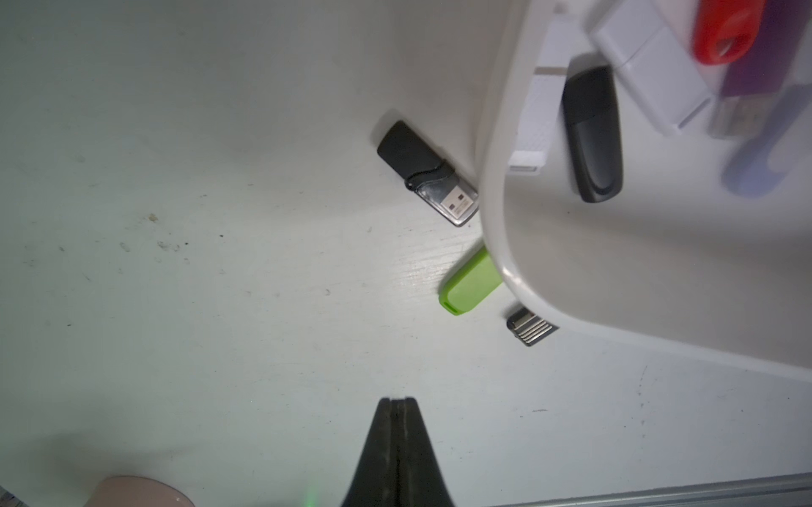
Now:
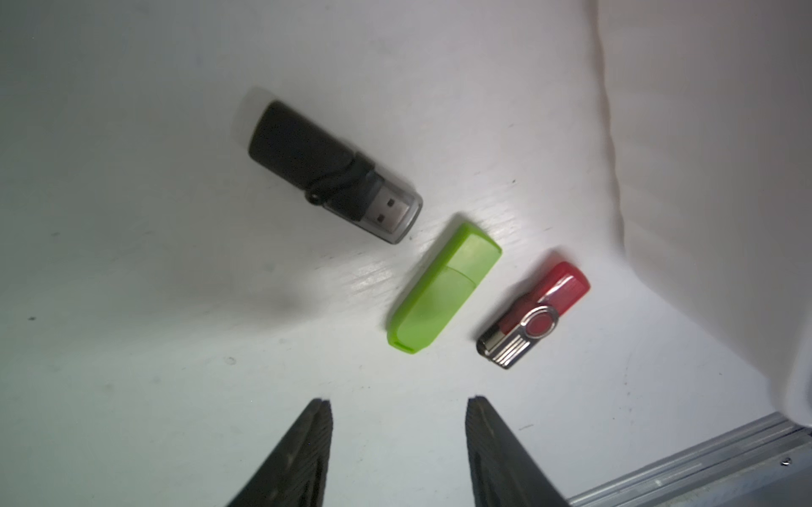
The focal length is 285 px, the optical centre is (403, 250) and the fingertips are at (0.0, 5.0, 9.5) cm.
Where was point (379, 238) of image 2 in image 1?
[448, 220]
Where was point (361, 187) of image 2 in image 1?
[443, 183]
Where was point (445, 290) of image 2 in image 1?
[487, 271]
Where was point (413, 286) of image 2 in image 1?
[465, 263]
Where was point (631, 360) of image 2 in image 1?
[645, 370]
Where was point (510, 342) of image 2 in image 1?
[535, 324]
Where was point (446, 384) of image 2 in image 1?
[477, 350]
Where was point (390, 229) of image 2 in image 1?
[457, 215]
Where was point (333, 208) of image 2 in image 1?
[421, 193]
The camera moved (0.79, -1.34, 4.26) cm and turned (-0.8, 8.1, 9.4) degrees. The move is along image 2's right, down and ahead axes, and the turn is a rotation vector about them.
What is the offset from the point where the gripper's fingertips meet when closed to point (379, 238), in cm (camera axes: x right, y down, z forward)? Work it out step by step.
Same point in image 1: (448, 220)
Lens distortion: small
With the camera's turn undone = (448, 220) rotated by (0.8, -8.1, -9.4) degrees = (402, 213)
Shift in y = 213 − 238 = -25 px
Pixels from centre = 213 − 250 = -37 px
Depth = (focal length × move down − pixels from centre × move ahead) / shift = (285 × (-1.34) − (-37) × 4.26) / (-25) = (-381.9 − (-157.62)) / (-25) = -224.28 / (-25) = 9.0 cm
Right of the camera = (x − centre x) × depth / focal length = (379 − 403) × 9.0 / 285 = -0.8 cm
Down from the camera = (y − centre y) × depth / focal length = (238 − 250) × 9.0 / 285 = -0.4 cm
From the fingertips = (right, down, depth) − fingertips = (-0.8, -0.4, 9.0) − (0.0, 5.0, 9.5) = (-0.8, -5.4, -0.5) cm
Between the fingers? no
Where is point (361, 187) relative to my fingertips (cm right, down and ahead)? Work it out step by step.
Same point in image 1: (443, 183)
Lens distortion: small
With the camera's turn undone = (443, 183) rotated by (0.8, -8.1, -9.4) degrees = (391, 177)
Shift in x = 391 − 361 = 30 px
Pixels from centre = 391 − 403 = -12 px
Depth = (focal length × move right − pixels from centre × move ahead) / shift = (285 × 0.79 − (-12) × 4.26) / 30 = (225.15 − (-51.12)) / 30 = 276.27 / 30 = 9.2 cm
Right of the camera = (x − centre x) × depth / focal length = (361 − 403) × 9.2 / 285 = -1.4 cm
Down from the camera = (y − centre y) × depth / focal length = (187 − 250) × 9.2 / 285 = -2.0 cm
From the fingertips = (right, down, depth) − fingertips = (-1.4, -2.0, 9.2) − (0.0, 5.0, 9.5) = (-1.4, -7.0, -0.3) cm
Between the fingers? no
